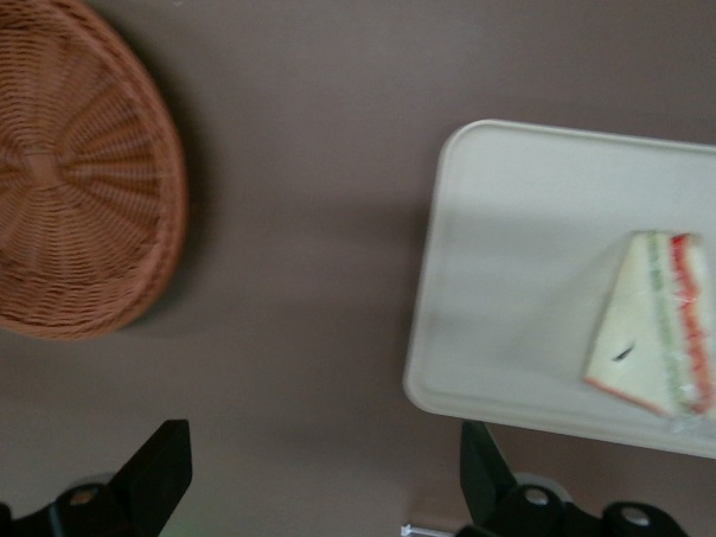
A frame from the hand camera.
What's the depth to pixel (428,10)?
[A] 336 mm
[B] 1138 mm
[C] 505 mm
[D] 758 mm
A
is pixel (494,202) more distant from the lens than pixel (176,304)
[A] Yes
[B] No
B
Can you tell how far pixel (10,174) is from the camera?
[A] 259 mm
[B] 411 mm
B
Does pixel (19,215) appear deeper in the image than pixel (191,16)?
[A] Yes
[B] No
A
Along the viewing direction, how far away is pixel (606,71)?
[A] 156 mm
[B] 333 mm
B
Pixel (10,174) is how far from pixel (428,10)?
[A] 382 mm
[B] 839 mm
A
